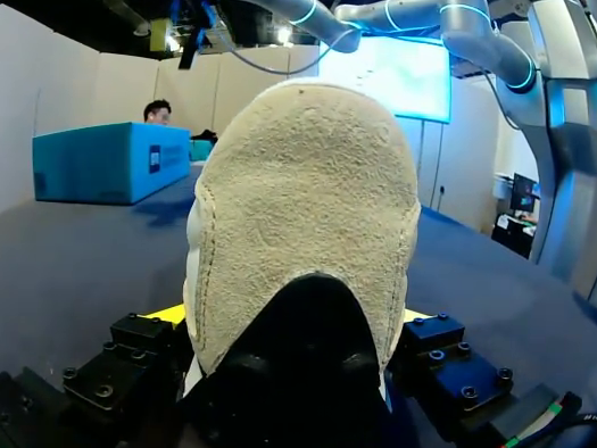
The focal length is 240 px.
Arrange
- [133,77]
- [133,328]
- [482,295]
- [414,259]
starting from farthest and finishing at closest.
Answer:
[133,77], [414,259], [482,295], [133,328]

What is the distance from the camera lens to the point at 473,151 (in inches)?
81.27

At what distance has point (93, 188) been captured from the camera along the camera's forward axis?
0.308 meters

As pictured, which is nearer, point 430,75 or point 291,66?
point 430,75

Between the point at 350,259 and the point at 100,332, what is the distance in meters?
0.149

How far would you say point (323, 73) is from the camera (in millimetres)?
1663

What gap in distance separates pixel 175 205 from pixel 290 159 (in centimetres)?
36.1

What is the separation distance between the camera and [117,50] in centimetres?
284.3

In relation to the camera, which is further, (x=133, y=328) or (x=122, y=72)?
(x=122, y=72)

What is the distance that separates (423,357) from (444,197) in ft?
8.760

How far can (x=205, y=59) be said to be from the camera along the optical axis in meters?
2.047

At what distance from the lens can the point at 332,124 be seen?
2.60 inches

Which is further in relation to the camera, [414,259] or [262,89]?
[262,89]

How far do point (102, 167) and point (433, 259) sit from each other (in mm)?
515

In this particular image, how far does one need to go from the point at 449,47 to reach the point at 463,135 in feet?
7.615

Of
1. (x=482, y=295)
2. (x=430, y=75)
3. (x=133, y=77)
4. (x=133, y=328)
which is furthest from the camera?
(x=133, y=77)

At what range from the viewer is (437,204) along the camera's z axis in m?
2.253

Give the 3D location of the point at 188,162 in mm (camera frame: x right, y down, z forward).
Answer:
(-328, -182, 646)

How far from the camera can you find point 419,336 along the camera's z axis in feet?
0.243

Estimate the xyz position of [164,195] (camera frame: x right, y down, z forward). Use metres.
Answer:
(-0.264, -0.055, 0.420)

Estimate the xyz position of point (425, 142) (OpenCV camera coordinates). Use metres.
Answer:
(1.300, -0.804, 2.095)

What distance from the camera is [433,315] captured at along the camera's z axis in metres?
0.157

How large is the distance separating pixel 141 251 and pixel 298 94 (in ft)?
0.722
